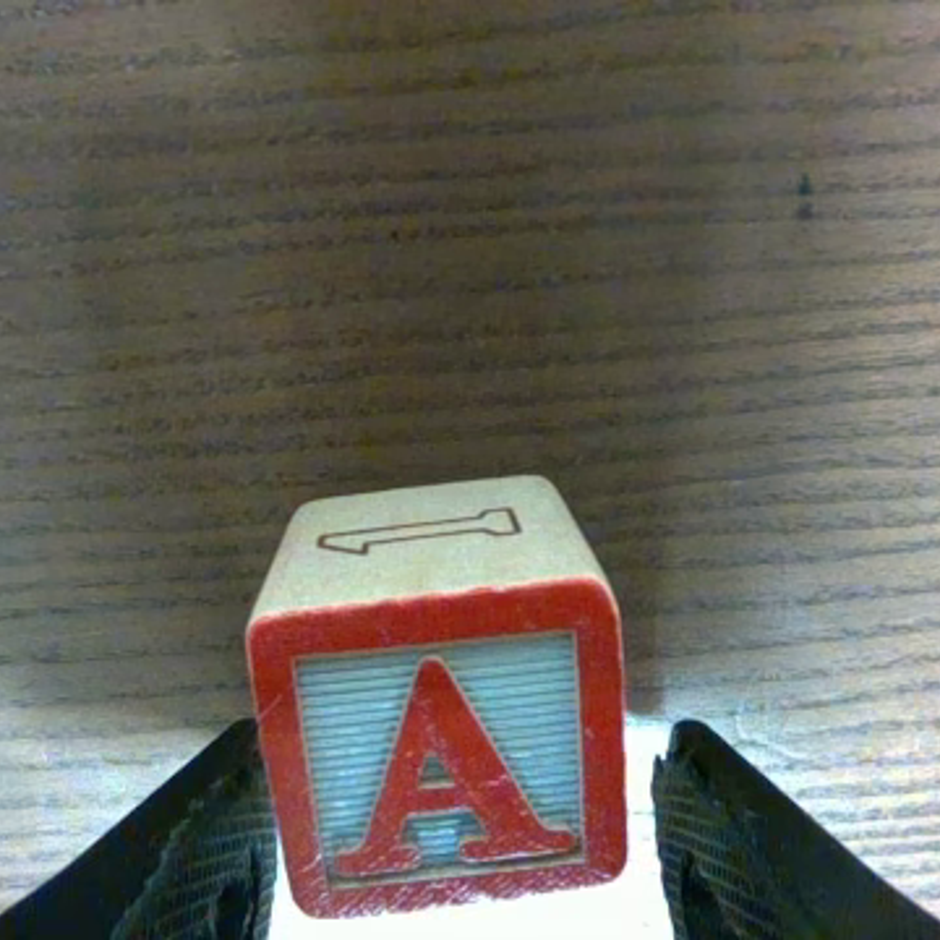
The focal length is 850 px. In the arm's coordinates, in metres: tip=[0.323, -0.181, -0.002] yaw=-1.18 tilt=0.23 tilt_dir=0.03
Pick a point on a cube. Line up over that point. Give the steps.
Cube: pixel (434, 693)
Going straight down, the gripper lands at: (452, 771)
Gap right in the image ≈ -0.003 m
Gap up in the image ≈ 0.021 m
Image right, in the arm's axes = (cos(yaw), sin(yaw)) = (cos(-1.18), sin(-1.18)) = (0.381, -0.925)
Image up, in the arm's axes = (-sin(yaw), cos(yaw)) = (0.925, 0.381)
Move = gap right × image right + gap up × image up = -0.003 × (0.381, -0.925) + 0.021 × (0.925, 0.381) = (0.018, 0.011) m
New position = tip + move = (0.323, -0.181) + (0.018, 0.011) = (0.341, -0.170) m
Distance to move = √(0.018² + 0.011²) = 0.021 m
Lined up to begin with (within 0.02 m)? 0.021 ≥ 0.02, so no
